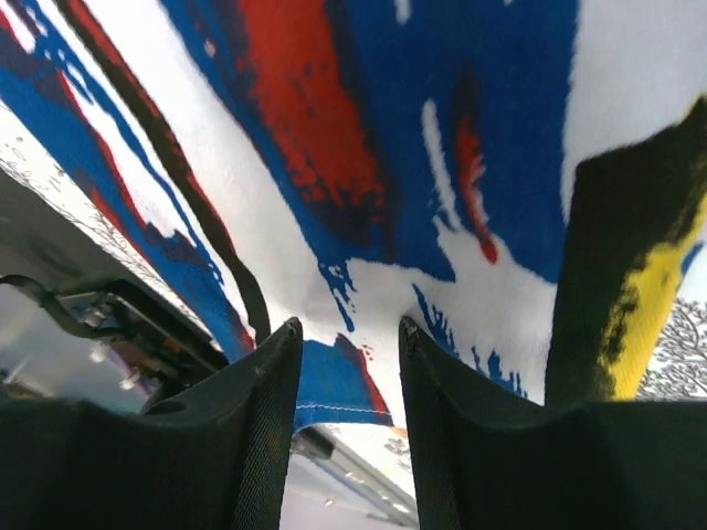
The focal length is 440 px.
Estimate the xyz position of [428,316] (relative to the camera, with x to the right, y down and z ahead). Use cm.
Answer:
(2.4, 1.5, 14.2)

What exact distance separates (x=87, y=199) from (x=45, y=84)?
1.90 inches

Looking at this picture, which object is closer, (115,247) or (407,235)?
(407,235)

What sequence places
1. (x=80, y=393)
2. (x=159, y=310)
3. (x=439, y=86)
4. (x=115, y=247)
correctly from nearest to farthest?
1. (x=439, y=86)
2. (x=115, y=247)
3. (x=159, y=310)
4. (x=80, y=393)

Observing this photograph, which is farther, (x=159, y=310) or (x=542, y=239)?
(x=159, y=310)

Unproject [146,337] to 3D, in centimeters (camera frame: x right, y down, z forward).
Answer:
(-11.8, 3.8, 24.5)

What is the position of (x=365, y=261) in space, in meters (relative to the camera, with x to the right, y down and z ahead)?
(0.003, -0.003, 0.131)

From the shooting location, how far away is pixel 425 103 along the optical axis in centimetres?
8.7

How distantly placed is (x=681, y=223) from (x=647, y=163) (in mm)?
17

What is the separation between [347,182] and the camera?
0.11 metres

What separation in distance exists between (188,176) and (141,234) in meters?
0.05

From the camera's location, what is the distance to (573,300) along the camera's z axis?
0.374ft

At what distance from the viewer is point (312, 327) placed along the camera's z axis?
170 millimetres

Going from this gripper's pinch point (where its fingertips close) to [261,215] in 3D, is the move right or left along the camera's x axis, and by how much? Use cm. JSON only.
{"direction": "left", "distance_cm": 2.6}

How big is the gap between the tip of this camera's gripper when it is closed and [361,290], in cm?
1.4

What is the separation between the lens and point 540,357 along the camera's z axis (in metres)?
0.14

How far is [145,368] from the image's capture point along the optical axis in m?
0.31

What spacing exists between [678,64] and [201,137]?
0.10 meters

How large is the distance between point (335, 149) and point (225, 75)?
0.03 metres

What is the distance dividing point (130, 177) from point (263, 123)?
59 mm

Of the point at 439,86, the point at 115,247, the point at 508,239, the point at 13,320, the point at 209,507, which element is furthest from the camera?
the point at 13,320

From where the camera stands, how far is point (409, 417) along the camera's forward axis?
4.76 inches

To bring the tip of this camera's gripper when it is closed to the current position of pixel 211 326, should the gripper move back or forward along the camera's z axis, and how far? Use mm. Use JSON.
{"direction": "forward", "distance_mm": 53}

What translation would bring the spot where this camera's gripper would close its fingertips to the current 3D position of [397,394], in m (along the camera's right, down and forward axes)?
(0.021, 0.036, 0.044)

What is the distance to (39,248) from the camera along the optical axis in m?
0.21

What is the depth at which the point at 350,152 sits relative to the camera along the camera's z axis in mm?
103
